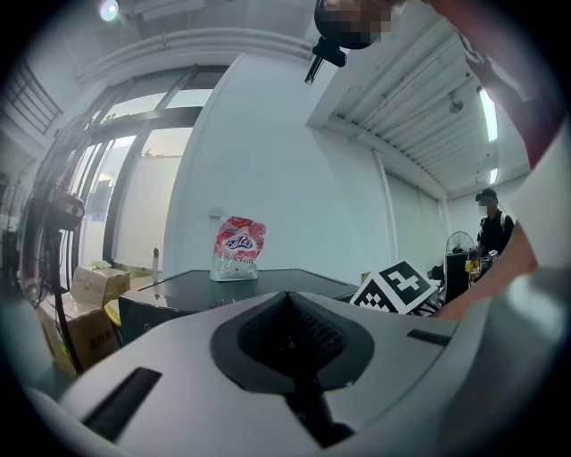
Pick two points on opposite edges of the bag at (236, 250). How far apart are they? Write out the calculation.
Physical span ≈ 17.7 cm
Opposite edges: (214, 246), (258, 255)
Span in pixels = √((258 - 214)² + (255 - 246)²) = 45 px
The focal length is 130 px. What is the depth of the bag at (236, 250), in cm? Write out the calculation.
Distance from the camera = focal length · physical span / span in pixels = 130 · 17.7 / 45 = 51.1 cm
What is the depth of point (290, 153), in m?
1.267
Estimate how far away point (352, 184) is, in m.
1.460
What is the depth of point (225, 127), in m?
1.117
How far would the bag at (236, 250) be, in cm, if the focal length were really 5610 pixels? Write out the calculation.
Distance from the camera = focal length · physical span / span in pixels = 5610 · 17.7 / 45 = 2206.6 cm
